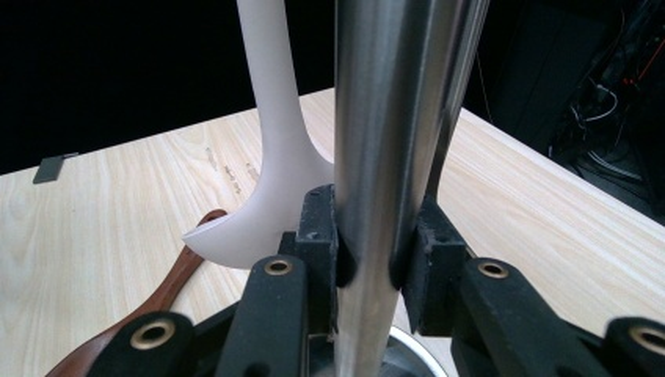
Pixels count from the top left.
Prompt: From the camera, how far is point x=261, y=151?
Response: Roughly 41.2 cm.

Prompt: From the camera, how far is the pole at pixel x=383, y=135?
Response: Roughly 6.1 cm.

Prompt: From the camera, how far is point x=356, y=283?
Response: Roughly 8.2 cm.

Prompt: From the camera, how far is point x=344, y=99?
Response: Roughly 6.1 cm.

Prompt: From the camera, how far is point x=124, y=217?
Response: Roughly 33.5 cm.

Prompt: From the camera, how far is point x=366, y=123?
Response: Roughly 6.0 cm.

